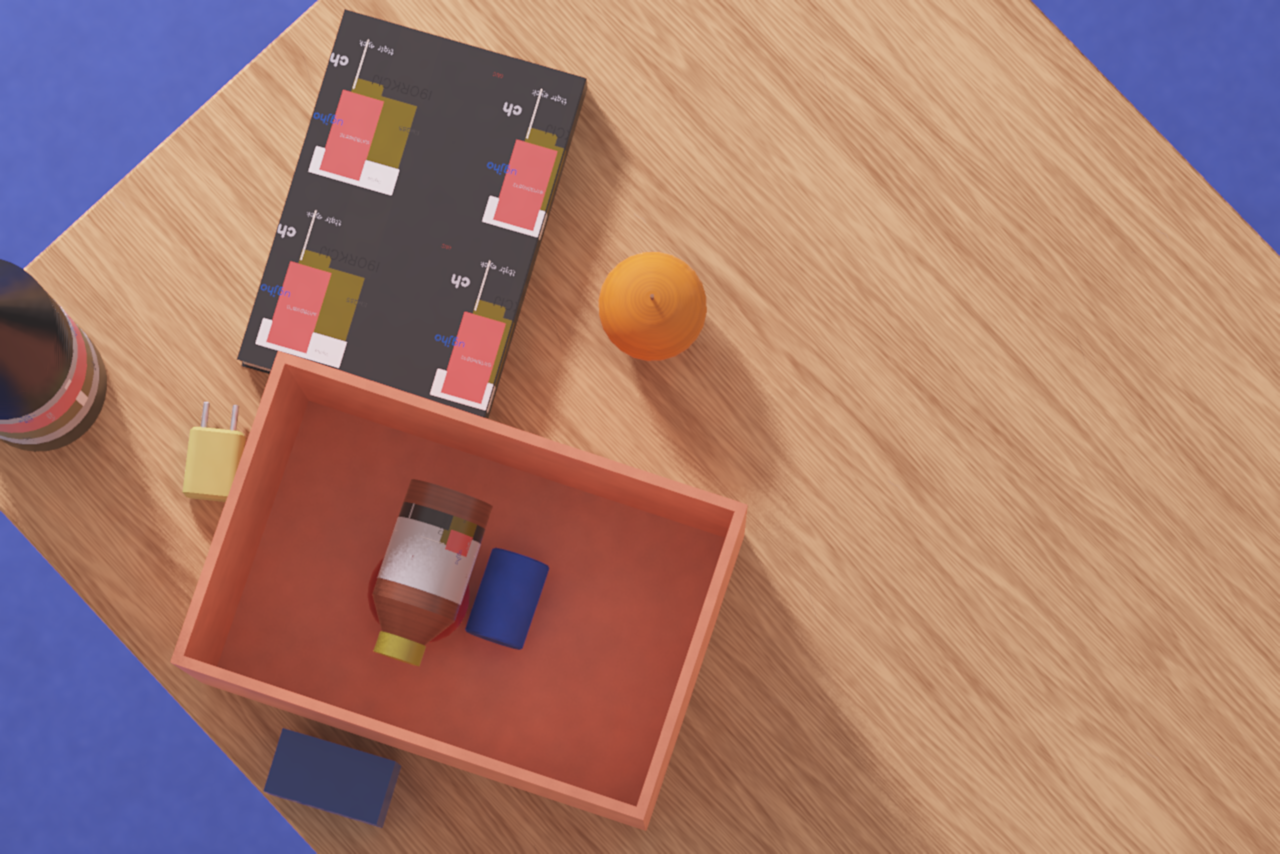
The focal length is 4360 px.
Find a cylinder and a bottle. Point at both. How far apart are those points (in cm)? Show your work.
Cylinder: at (507, 598), depth ≈ 275.5 cm
Bottle: at (426, 567), depth ≈ 267.8 cm
Difference across the image ≈ 5.2 cm
Depth difference = 275.5 − 267.8 = 7.7 cm
Total distance = √(difference across the image² + depth difference²) = √(5.2² + 7.7²) = 9.3 cm
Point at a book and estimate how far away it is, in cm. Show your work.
Pixel: (415, 213)
Opposite edges: (290, 184), (535, 258)
Apparent size = √((535 − 290)² + (258 − 184)²) = 256 px
Physical size ≈ 16.5 cm
Distance = focal length × physical size ÷ apparent size = 4360 × 16.5 ÷ 256 = 281.0 cm
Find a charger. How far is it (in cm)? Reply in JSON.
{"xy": [212, 459], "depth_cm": 279.2}
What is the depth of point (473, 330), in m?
2.790
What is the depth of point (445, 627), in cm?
269.7
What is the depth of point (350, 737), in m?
2.786
